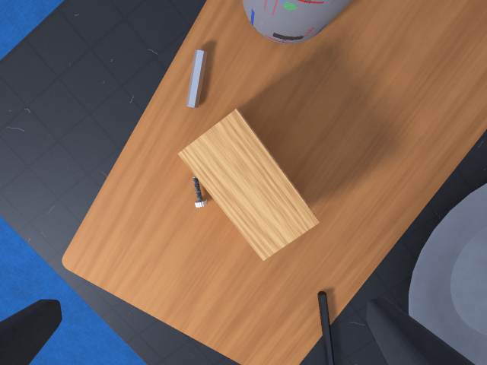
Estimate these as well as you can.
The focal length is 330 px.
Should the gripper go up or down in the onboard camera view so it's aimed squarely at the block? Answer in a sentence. Nudge it up.
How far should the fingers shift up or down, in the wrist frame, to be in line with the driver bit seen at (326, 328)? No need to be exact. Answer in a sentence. You need 12 centimetres down.
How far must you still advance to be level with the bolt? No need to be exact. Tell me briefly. Roughly 16 centimetres ahead of the tips.
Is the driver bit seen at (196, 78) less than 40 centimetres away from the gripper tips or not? Yes
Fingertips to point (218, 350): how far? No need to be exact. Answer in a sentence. Point (218, 350) is 23 centimetres away.
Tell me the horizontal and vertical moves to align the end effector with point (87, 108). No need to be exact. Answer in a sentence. 11 centimetres to the left and 6 centimetres up should do it.
